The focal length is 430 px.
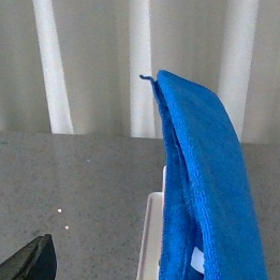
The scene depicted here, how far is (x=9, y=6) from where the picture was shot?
699mm

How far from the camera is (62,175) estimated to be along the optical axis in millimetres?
642

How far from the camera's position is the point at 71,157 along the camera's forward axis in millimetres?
686

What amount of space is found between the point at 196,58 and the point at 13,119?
0.347m

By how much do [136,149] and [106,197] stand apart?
14.0 centimetres

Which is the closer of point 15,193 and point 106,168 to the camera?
point 15,193

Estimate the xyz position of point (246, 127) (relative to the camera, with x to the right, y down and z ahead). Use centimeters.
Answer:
(17.9, -2.2, 70.8)

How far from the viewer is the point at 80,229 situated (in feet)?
1.742

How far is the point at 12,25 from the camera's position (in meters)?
0.714

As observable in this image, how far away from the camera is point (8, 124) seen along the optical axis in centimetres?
79.0

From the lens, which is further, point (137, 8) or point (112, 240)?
point (137, 8)

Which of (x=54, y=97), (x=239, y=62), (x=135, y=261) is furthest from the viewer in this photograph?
(x=54, y=97)

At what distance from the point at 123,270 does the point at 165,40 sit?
1.150ft

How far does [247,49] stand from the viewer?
63.5 centimetres

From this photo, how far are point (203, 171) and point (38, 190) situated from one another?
33.2cm

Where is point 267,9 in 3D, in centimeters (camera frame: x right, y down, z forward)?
(18.3, -18.7, 60.6)

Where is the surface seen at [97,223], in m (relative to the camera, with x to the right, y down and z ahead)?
(-0.053, 0.105, 0.540)

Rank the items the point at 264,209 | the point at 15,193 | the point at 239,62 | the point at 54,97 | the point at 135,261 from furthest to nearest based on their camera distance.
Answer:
1. the point at 54,97
2. the point at 239,62
3. the point at 15,193
4. the point at 264,209
5. the point at 135,261

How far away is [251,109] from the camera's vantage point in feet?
2.267

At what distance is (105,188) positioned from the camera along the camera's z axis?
1.994 feet

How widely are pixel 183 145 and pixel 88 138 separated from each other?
395 mm

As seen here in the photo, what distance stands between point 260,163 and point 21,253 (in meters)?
0.611

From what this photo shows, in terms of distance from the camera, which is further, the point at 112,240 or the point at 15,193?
the point at 15,193
